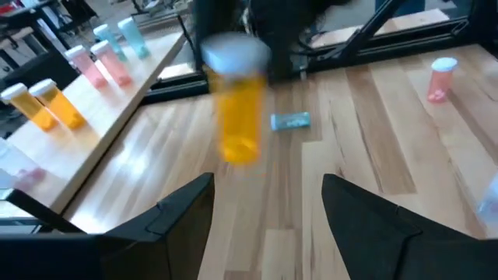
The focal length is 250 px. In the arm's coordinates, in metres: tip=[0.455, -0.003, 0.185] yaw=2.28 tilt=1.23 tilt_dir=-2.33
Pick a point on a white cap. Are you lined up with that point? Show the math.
White cap: at (18, 89)
Where the gripper would land if it went straight down: below the image
Offset right in the image ≈ -0.314 m
Offset up in the image ≈ 0.214 m
Image right, in the arm's axes = (cos(yaw), sin(yaw)) = (cos(2.28), sin(2.28)) = (-0.651, 0.759)
Image up, in the arm's axes = (-sin(yaw), cos(yaw)) = (-0.759, -0.651)
Move = offset right · image right + offset up · image up = -0.314 · (-0.651, 0.759) + 0.214 · (-0.759, -0.651) = (0.042, -0.378) m
New position = tip + move = (0.455, -0.003) + (0.042, -0.378) = (0.497, -0.381) m
Distance to move = √(0.042² + (-0.378)²) = 0.380 m
Lined up (within 0.02 m)? 0.380 ≥ 0.02, so no
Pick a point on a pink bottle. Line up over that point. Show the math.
Pink bottle: at (101, 49)
Where the gripper would land if it went straight down: below the image
Offset right in the image ≈ -0.226 m
Offset up in the image ≈ 0.282 m
Image right, in the arm's axes = (cos(yaw), sin(yaw)) = (cos(2.28), sin(2.28)) = (-0.651, 0.759)
Image up, in the arm's axes = (-sin(yaw), cos(yaw)) = (-0.759, -0.651)
Move = offset right · image right + offset up · image up = -0.226 · (-0.651, 0.759) + 0.282 · (-0.759, -0.651) = (-0.067, -0.355) m
New position = tip + move = (0.455, -0.003) + (-0.067, -0.355) = (0.388, -0.358) m
Distance to move = √((-0.067)² + (-0.355)²) = 0.361 m
Lined up already (within 0.02 m)? 0.361 ≥ 0.02, so no
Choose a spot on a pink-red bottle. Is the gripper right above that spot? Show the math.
Pink-red bottle: at (76, 54)
Where the gripper would land if it went straight down: below the image
Offset right in the image ≈ -0.286 m
Offset up in the image ≈ 0.309 m
Image right, in the arm's axes = (cos(yaw), sin(yaw)) = (cos(2.28), sin(2.28)) = (-0.651, 0.759)
Image up, in the arm's axes = (-sin(yaw), cos(yaw)) = (-0.759, -0.651)
Move = offset right · image right + offset up · image up = -0.286 · (-0.651, 0.759) + 0.309 · (-0.759, -0.651) = (-0.048, -0.418) m
New position = tip + move = (0.455, -0.003) + (-0.048, -0.418) = (0.407, -0.421) m
Distance to move = √((-0.048)² + (-0.418)²) = 0.421 m
Lined up (within 0.02 m)? 0.421 ≥ 0.02, so no
